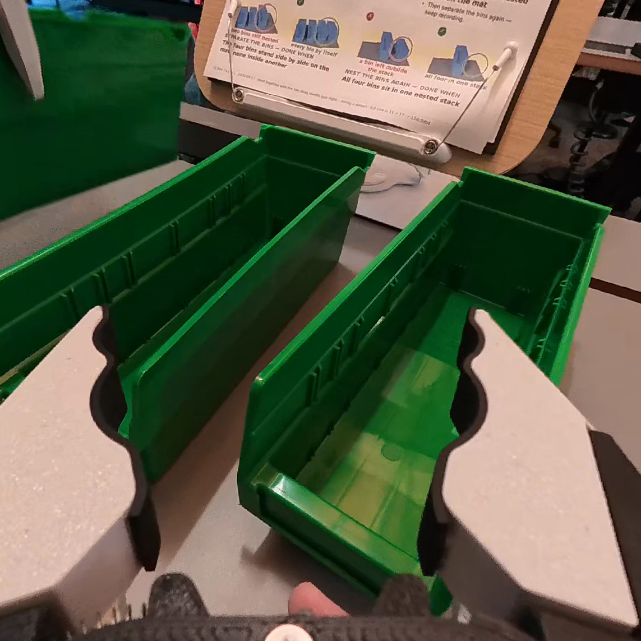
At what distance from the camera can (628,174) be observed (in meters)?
1.92

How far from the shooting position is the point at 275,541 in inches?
9.12

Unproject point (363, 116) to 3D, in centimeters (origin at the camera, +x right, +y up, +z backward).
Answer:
(3.4, 17.5, -40.4)

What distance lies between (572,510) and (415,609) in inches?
1.24

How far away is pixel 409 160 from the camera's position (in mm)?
411

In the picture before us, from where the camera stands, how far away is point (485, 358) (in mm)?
106

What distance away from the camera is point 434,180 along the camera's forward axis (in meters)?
0.58

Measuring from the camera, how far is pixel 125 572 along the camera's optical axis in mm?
67

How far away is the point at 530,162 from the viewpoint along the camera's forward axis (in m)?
2.62

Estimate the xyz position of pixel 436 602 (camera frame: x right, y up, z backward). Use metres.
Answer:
(0.044, -0.110, -0.175)

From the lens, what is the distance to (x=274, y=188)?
419 mm

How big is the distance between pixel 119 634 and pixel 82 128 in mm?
324

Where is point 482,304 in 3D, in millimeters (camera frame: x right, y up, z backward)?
(138, 13, -405)

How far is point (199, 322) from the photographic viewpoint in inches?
7.97
